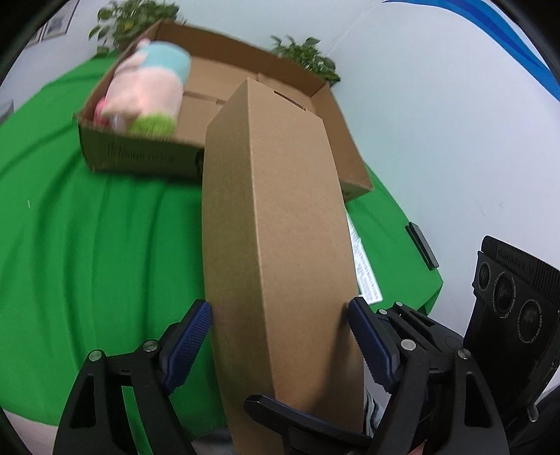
<question>what is distance of the spot at <238, 216> to the camera</question>
<answer>4.3 in</answer>
<question>how far the spot at <430, 167> from the spot at <238, 216></question>
<answer>31.1 in</answer>
<question>How far from the spot at <427, 113> is the spot at <315, 369>?</question>
<answer>36.1 in</answer>
<question>Estimate depth: the spot at <315, 369>.</question>
<answer>3.8 in</answer>
<question>From the camera's point of view, is the spot at <430, 167> or the spot at <138, 294> farther away?</question>
<answer>the spot at <430, 167></answer>
<question>Please tell me the depth of the spot at <427, 113> as seen from the camera.</question>
<answer>22.3 in</answer>
<question>distance camera the spot at <449, 176></question>
<answer>21.3 in</answer>
